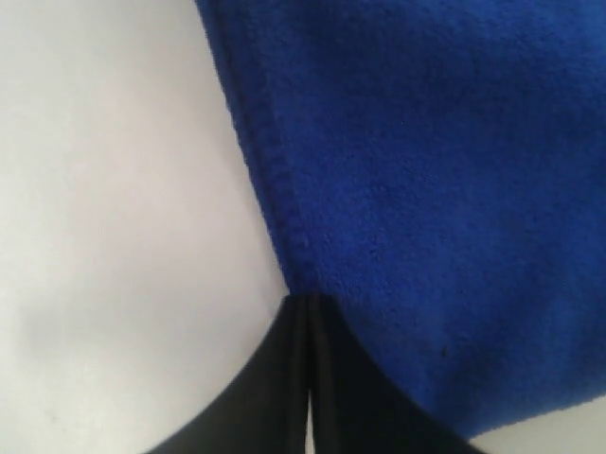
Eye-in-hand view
Estimate, in the real 3D scene, the distance from the spot at 496,54 to the spot at 382,261.
Answer:
Roughly 0.058 m in a straight line.
the depth at the spot at 269,283?
Answer:
Estimated at 0.120 m.
I'm checking: the spot at 496,54 further than 0.053 m from the camera?
Answer:
yes
I'd like to know the distance between the spot at 166,191 and the spot at 562,105.
Answer:
Around 0.102 m.
